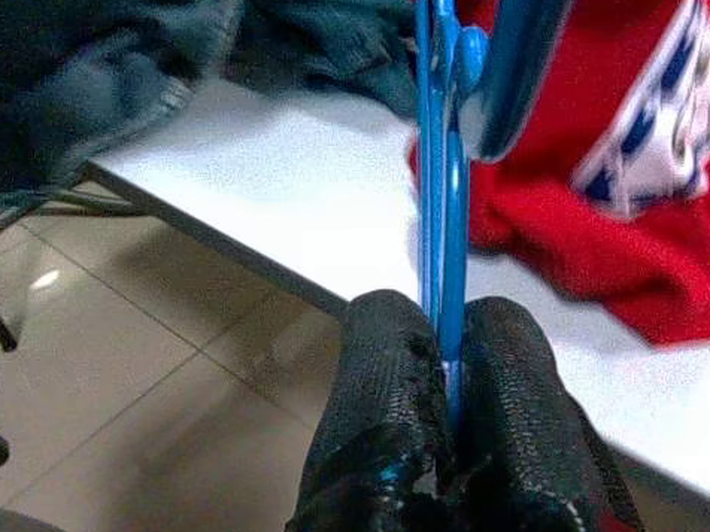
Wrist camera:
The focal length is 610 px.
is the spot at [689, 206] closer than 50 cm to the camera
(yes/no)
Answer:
Yes.
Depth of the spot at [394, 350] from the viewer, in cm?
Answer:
7.1 cm.
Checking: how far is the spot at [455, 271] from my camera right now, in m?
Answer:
0.082 m.
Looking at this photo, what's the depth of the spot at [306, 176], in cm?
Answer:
33.0 cm.
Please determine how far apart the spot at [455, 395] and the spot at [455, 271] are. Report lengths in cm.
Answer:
1.7 cm.
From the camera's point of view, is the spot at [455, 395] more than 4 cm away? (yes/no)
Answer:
Yes.
